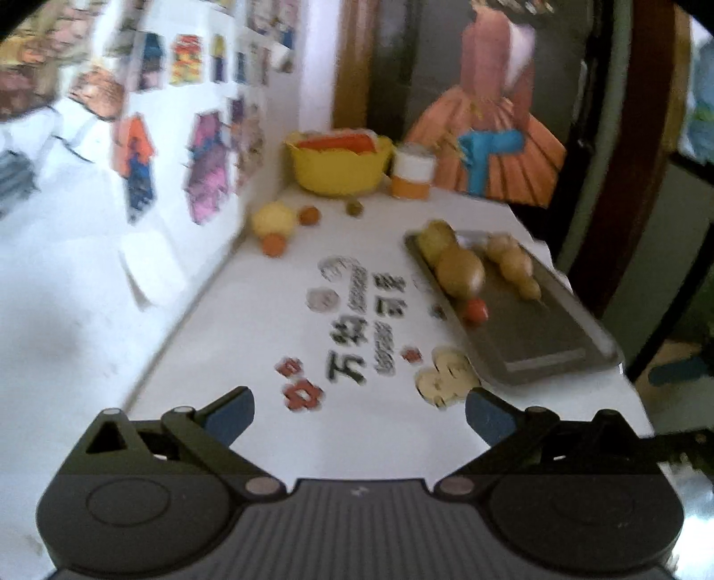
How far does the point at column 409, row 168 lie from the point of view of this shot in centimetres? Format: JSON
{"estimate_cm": 57.5}
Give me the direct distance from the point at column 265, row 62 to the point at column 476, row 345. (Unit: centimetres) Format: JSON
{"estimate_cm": 47.2}
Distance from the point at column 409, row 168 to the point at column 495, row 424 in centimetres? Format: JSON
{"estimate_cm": 56.0}
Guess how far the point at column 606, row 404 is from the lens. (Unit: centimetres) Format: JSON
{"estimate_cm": 26.1}
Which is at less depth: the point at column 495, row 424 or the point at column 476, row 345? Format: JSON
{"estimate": "point at column 495, row 424"}
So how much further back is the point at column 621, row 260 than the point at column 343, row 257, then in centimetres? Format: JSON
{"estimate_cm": 36.2}
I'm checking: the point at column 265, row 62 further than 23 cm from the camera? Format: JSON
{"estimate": true}
